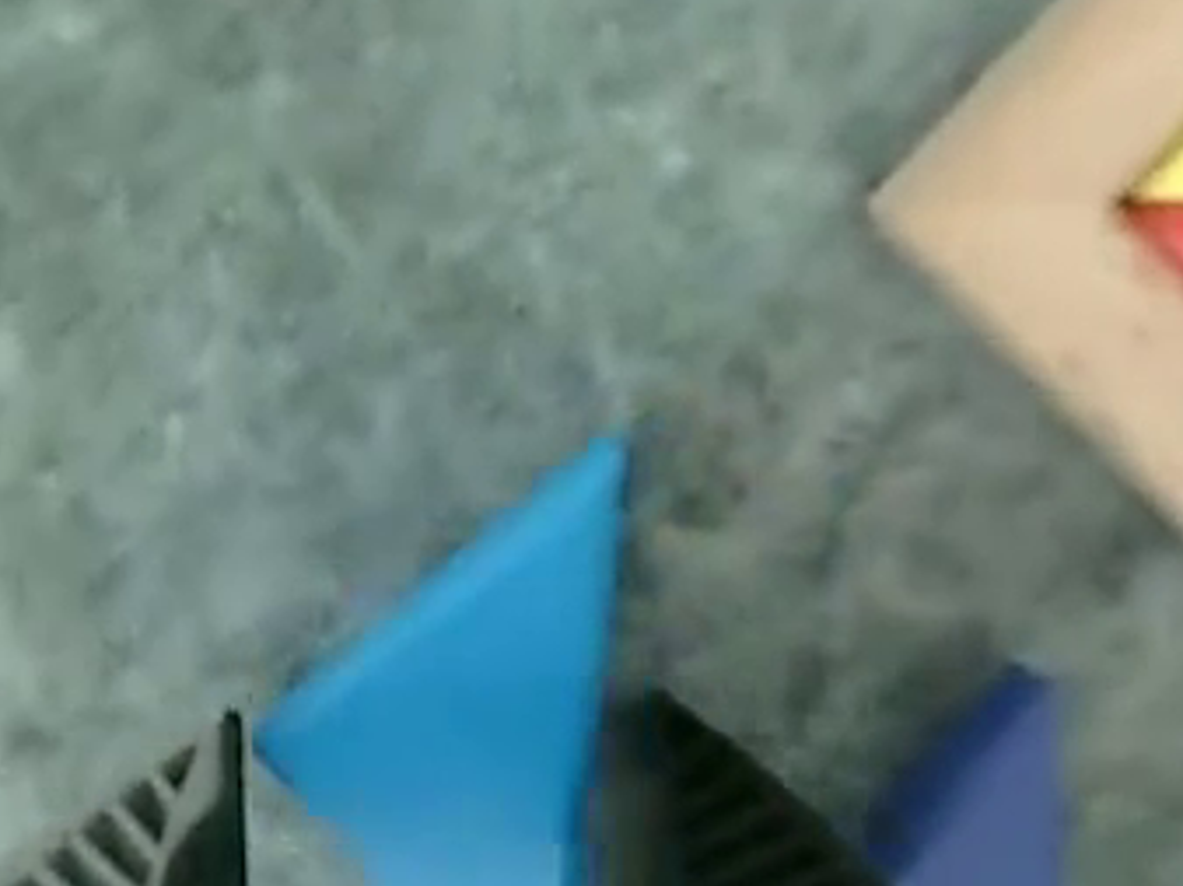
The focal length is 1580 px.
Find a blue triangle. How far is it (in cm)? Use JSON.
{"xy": [432, 740], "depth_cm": 11.4}
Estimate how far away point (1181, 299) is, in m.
0.099
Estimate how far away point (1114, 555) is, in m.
0.114
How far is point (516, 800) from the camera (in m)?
0.115
